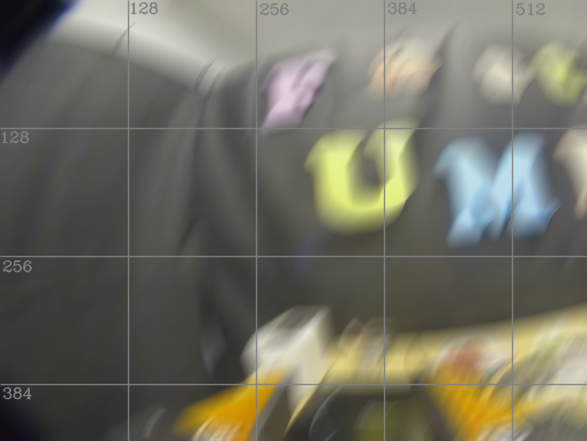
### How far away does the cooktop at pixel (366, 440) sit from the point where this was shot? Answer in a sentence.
I'd say 27.7 centimeters.

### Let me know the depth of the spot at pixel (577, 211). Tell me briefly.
About 54.1 centimeters from the camera.

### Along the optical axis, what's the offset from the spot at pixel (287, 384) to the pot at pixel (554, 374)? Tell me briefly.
12.1 centimeters, approximately.

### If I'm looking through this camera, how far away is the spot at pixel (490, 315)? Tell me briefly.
64.9 centimeters, roughly.

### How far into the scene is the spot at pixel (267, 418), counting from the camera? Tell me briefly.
9.4 centimeters.

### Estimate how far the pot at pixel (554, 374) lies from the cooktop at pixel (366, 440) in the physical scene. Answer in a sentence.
The distance is about 39.8 centimeters.

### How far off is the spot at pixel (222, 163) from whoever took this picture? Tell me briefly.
Approximately 105.0 centimeters.

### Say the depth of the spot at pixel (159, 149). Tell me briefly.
98.2 centimeters.

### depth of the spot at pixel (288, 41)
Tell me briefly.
206.2 centimeters.

